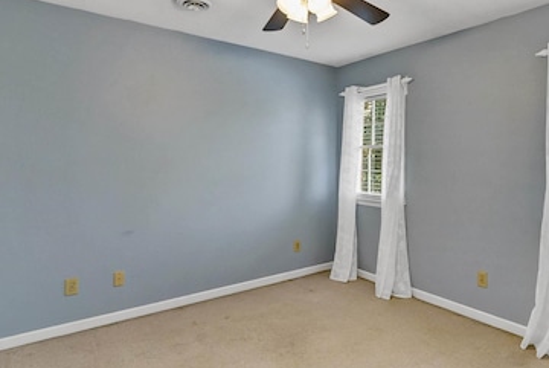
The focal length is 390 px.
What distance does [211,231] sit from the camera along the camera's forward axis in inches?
151

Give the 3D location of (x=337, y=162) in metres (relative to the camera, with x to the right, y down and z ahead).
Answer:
(0.78, -0.26, 4.56)

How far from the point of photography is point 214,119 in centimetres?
379

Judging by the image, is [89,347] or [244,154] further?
[244,154]

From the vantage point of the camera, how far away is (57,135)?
317 cm

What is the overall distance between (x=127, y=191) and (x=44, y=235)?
615 mm

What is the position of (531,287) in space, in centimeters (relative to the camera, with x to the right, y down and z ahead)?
(188, 76, 261)

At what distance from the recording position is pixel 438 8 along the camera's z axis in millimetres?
2633

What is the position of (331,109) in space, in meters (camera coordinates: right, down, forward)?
(0.70, -0.88, 4.49)

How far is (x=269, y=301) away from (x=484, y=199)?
2.10m

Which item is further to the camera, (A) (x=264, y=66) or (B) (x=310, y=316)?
(A) (x=264, y=66)

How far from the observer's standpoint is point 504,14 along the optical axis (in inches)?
104

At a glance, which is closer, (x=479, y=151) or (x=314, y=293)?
(x=479, y=151)

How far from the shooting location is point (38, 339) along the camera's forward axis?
3.15 m

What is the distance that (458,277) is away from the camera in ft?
10.4

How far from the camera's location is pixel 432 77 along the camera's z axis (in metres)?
3.33

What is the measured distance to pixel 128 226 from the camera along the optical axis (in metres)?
3.48

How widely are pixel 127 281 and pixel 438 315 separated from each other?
258 centimetres

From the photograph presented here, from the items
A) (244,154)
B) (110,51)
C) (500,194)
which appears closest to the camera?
(500,194)

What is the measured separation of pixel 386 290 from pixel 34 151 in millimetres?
3037

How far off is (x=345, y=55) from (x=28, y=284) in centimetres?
331

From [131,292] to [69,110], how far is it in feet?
4.95

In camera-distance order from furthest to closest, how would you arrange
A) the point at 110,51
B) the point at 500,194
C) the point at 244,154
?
1. the point at 244,154
2. the point at 110,51
3. the point at 500,194
